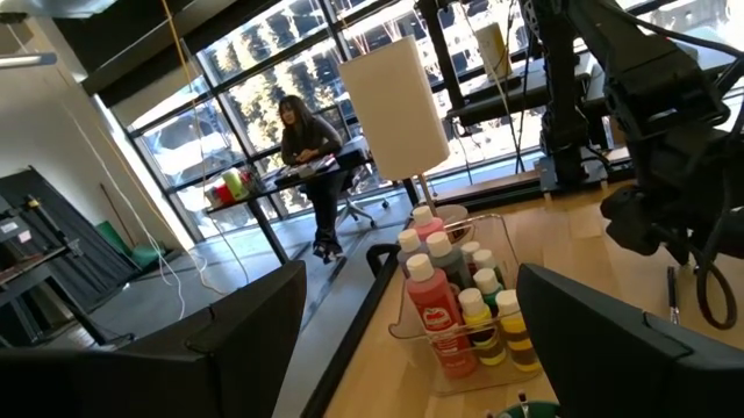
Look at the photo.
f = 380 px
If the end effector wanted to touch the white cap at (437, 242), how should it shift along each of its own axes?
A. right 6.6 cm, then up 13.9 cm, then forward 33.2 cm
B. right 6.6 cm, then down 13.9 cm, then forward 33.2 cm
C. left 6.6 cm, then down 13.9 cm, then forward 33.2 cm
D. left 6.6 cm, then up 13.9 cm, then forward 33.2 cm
B
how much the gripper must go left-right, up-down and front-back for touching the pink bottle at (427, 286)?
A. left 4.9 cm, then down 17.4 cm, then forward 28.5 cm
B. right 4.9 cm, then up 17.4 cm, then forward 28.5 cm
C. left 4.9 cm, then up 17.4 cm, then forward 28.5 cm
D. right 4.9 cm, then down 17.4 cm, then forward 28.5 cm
D
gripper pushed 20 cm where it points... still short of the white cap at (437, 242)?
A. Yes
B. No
A
